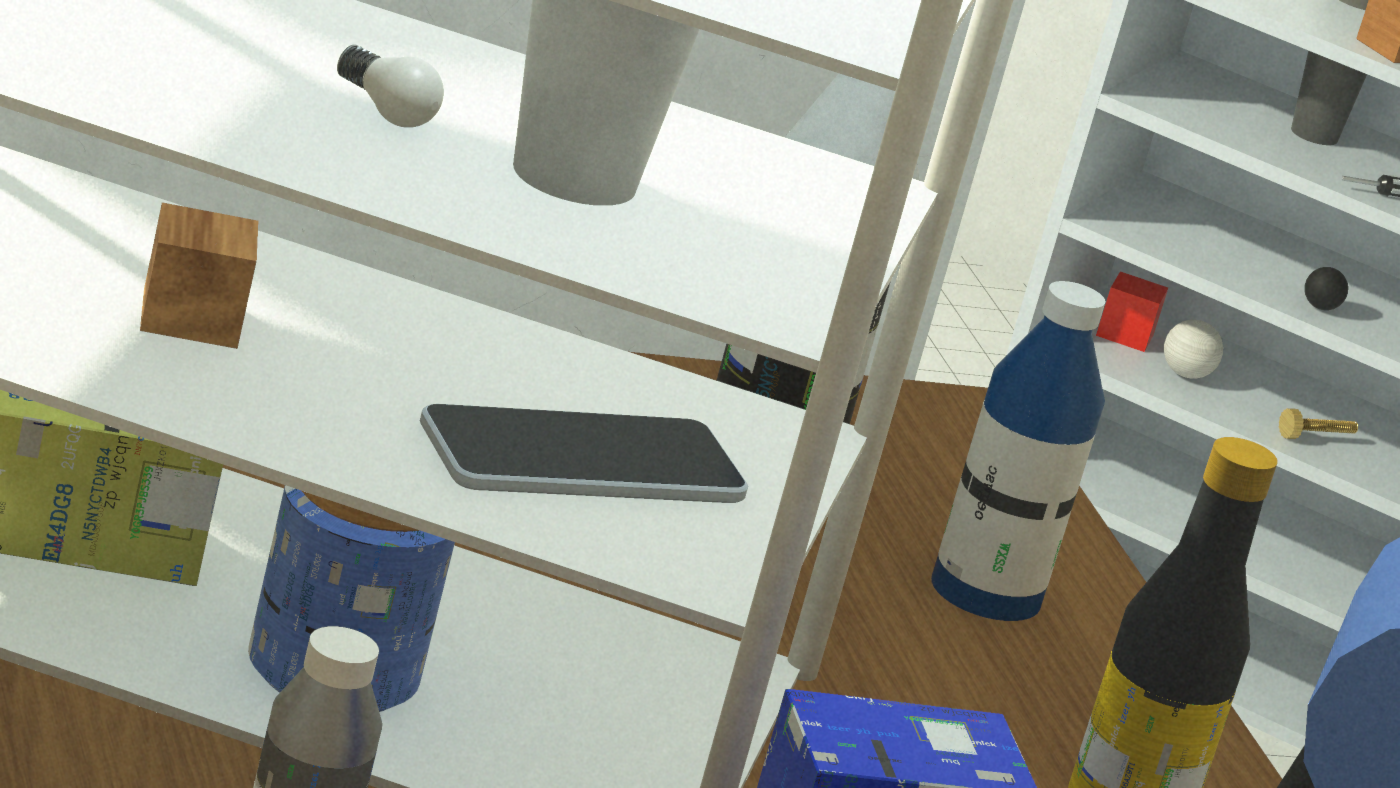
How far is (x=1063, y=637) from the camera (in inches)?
89.96

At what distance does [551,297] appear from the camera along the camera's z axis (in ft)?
8.636

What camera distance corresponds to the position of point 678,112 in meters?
2.074

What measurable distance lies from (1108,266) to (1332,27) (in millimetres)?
430

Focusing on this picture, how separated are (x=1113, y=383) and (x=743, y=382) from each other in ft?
6.109

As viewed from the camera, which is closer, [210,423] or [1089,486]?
[210,423]

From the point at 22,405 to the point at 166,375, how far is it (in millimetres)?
102

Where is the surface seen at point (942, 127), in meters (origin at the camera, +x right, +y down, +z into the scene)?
(0.114, -0.126, 2.052)

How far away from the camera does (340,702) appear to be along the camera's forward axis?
1.848 m

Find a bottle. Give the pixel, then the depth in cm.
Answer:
(1182,640), 198.5 cm

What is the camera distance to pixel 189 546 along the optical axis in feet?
6.848

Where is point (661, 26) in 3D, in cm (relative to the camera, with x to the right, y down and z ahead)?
(-1.7, -16.1, 190.3)

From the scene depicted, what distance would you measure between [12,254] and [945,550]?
20.81 inches

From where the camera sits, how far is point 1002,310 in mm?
4959

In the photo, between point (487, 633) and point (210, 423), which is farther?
point (487, 633)

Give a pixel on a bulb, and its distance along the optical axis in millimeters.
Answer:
(395, 85), 1956 millimeters

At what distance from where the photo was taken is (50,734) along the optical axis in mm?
1956

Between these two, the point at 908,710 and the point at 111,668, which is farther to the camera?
the point at 111,668

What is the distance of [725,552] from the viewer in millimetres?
1969
